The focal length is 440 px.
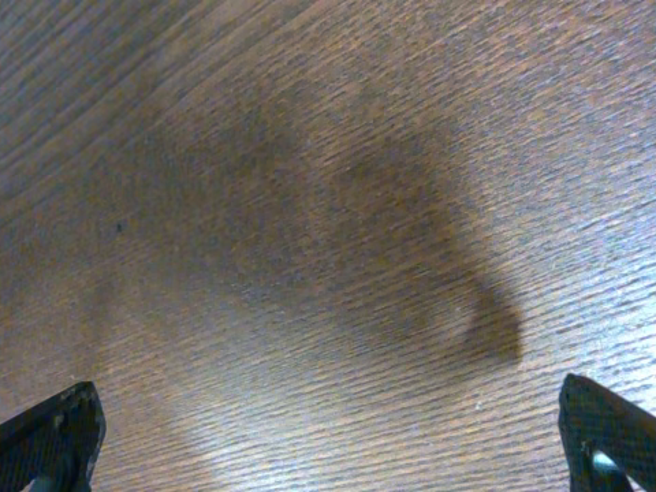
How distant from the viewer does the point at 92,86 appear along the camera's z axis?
12.5cm

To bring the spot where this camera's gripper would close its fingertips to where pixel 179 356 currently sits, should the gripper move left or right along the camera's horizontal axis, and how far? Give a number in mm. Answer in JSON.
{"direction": "left", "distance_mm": 44}

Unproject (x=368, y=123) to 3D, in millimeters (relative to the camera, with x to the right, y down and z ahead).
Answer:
(10, -30, 109)

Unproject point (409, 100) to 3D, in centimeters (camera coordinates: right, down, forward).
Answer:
(1.9, -3.5, 10.6)

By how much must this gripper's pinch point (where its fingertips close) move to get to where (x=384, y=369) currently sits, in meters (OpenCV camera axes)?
(0.019, 0.000, 0.029)

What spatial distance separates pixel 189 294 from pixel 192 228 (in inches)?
0.81

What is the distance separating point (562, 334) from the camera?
0.361ft

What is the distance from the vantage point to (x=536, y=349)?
4.43 inches

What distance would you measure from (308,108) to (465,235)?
50 mm

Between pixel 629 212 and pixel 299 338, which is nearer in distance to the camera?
pixel 629 212

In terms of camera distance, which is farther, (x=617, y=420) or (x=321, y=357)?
(x=321, y=357)

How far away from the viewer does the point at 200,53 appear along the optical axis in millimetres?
115

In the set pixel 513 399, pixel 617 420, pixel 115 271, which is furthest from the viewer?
pixel 115 271

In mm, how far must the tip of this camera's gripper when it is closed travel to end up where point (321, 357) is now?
33

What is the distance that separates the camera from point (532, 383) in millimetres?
115

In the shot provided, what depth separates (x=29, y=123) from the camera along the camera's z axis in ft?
0.44

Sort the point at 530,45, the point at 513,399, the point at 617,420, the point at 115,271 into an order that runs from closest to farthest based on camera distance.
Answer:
the point at 617,420, the point at 530,45, the point at 513,399, the point at 115,271

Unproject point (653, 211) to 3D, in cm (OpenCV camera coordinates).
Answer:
(7.2, -0.8, 9.9)

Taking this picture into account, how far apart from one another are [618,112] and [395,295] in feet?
0.21

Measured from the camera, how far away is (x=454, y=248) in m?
0.11

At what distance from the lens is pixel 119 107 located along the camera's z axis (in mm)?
124

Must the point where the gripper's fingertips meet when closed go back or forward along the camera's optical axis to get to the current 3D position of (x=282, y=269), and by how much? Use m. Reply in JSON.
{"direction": "forward", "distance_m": 0.029}

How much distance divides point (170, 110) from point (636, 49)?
111mm

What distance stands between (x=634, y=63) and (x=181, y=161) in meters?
0.11

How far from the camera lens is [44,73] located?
127mm

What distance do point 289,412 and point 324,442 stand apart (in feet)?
0.05

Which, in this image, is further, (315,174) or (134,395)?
(134,395)
